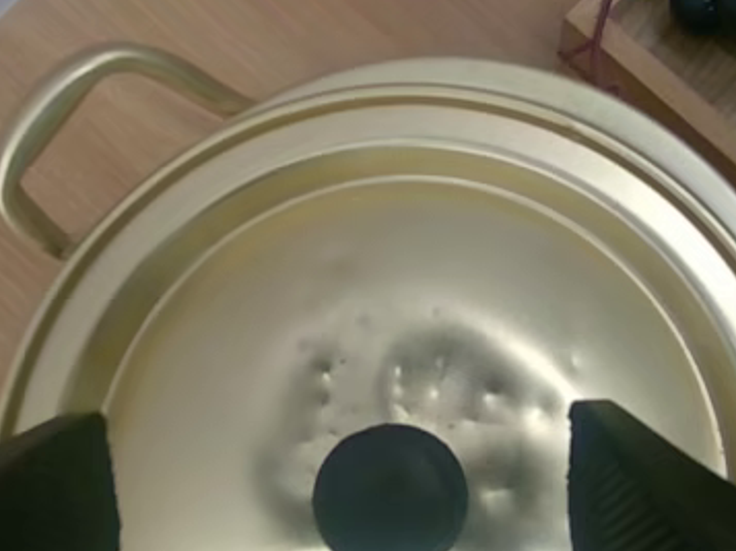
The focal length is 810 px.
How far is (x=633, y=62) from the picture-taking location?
217mm

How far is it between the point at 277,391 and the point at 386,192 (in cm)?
4.9

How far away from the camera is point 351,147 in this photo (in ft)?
0.580

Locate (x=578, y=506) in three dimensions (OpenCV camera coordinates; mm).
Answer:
(31, 34, 117)

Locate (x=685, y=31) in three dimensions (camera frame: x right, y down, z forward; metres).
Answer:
(0.094, -0.072, 0.229)

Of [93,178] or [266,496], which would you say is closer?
[266,496]

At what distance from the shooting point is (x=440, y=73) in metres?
0.177

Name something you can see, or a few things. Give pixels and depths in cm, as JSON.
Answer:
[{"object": "black knob", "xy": [390, 498], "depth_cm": 13.7}]

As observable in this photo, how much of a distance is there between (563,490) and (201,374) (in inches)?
3.14

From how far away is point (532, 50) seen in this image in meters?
0.246

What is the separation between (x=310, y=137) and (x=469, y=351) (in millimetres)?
58

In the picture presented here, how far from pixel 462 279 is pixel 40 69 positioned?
0.178m

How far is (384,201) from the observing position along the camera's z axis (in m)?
0.178

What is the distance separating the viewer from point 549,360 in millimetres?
165

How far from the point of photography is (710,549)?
2.76 inches

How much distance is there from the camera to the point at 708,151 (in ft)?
0.703

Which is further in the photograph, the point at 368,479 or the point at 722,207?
the point at 722,207

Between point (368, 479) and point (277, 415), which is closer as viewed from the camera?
point (368, 479)
